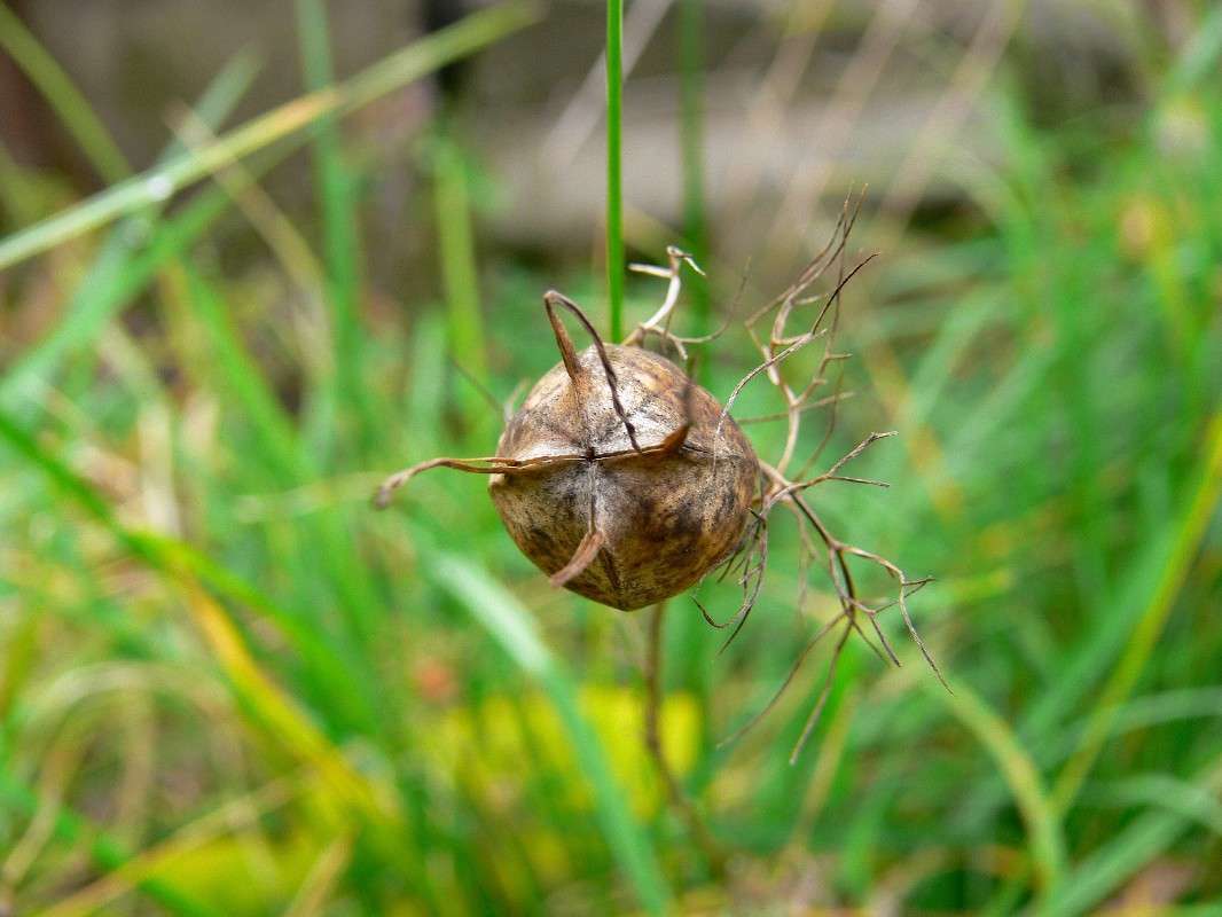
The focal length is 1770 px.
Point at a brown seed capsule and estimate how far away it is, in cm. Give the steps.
Location: (616, 472)
Opposite edges: (521, 409), (734, 549)
Size in the image = √((734 - 521)² + (549 - 409)²) = 255 px
True size ≈ 2.3 cm
Depth = focal length · true size / size in the image = 1770 · 2.3 / 255 = 16.0 cm
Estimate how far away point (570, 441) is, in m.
0.16
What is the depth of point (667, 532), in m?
0.16
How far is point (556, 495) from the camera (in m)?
0.16
